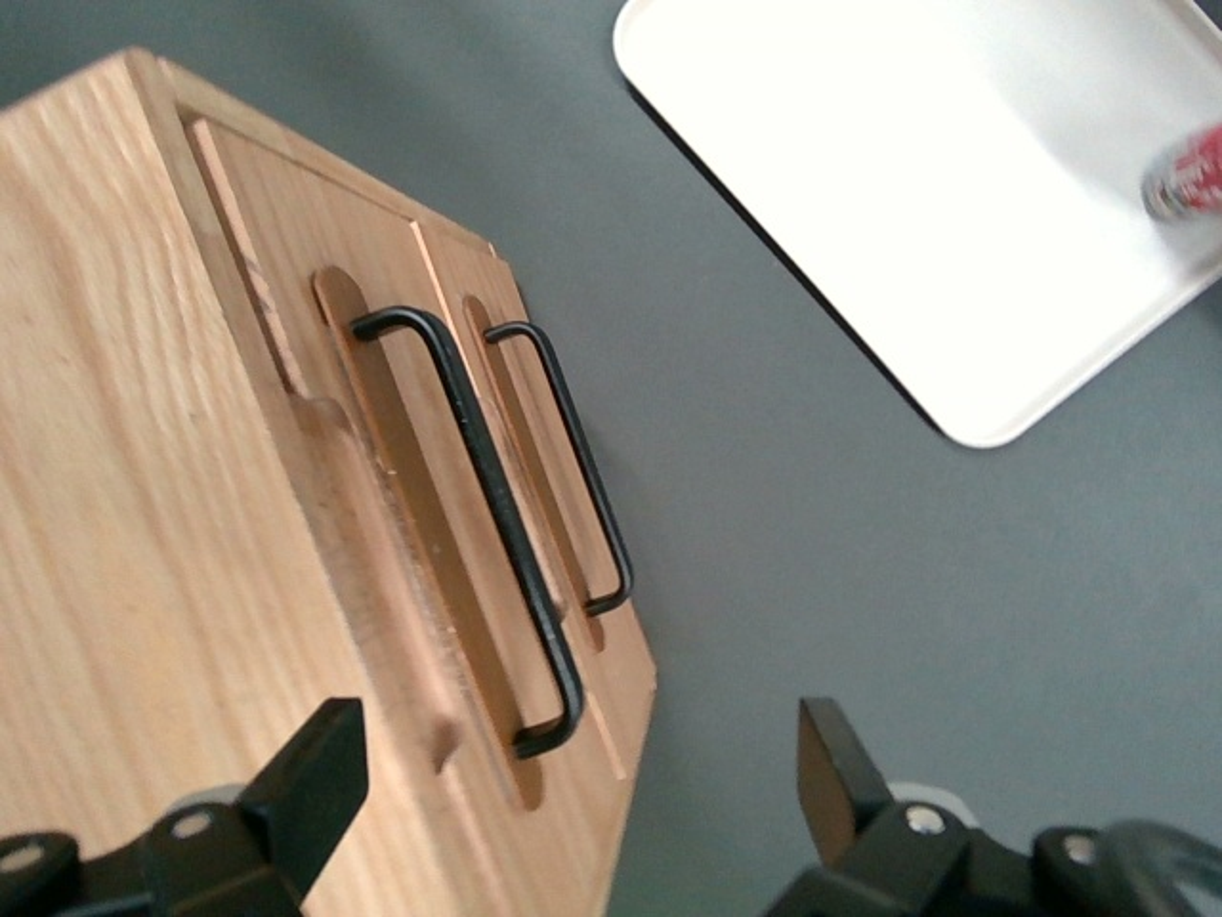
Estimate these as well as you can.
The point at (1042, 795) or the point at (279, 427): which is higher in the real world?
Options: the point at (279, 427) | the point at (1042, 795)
the point at (279, 427)
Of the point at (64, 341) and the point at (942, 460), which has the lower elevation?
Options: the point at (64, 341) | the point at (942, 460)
the point at (942, 460)
